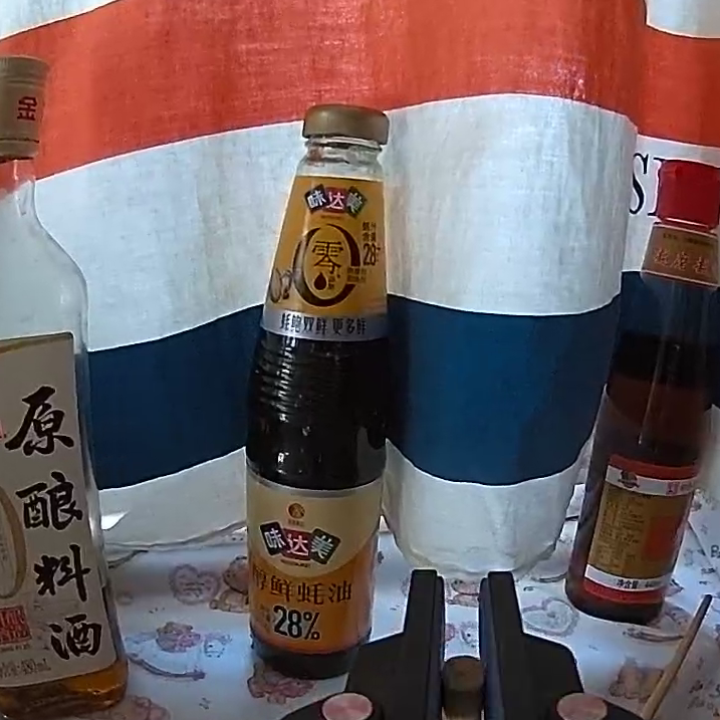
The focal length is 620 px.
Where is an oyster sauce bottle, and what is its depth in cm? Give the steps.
Pixel: (321, 403)
Endpoints: (249, 384), (389, 397)
Apparent size = √((389 - 249)² + (397 - 384)²) = 141 px
Actual size ≈ 5.6 cm
Distance = focal length × actual size / apparent size = 620 × 5.6 / 141 = 24.6 cm
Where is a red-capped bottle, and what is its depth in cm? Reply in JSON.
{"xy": [663, 423], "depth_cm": 31.4}
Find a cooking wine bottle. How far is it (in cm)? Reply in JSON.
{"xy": [15, 403], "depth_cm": 16.8}
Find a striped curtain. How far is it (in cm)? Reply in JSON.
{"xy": [457, 11], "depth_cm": 18.5}
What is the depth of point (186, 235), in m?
0.220
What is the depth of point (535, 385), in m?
0.225
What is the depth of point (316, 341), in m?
0.223
